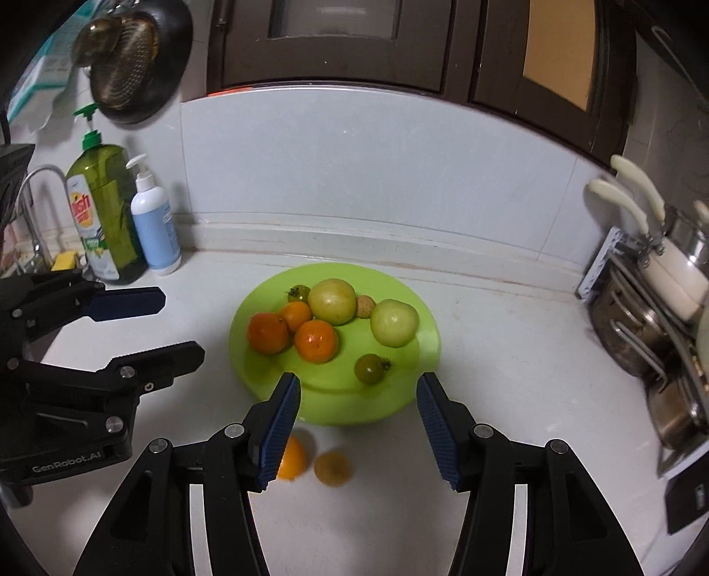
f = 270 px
[request] If pixel rows were numbered from the bottom of the photo upward, which of the smooth oval orange fruit @ (316, 340) or the smooth yellow-orange fruit @ (294, 462) would sit on a higher-numbered row?
A. the smooth oval orange fruit
B. the smooth yellow-orange fruit
[reply] A. the smooth oval orange fruit
[request] If you swept your eyes up from the bottom edge of the picture, which of the smooth oval orange fruit @ (316, 340) or the smooth yellow-orange fruit @ (294, 462) would you come to first?
A. the smooth yellow-orange fruit
B. the smooth oval orange fruit
[reply] A. the smooth yellow-orange fruit
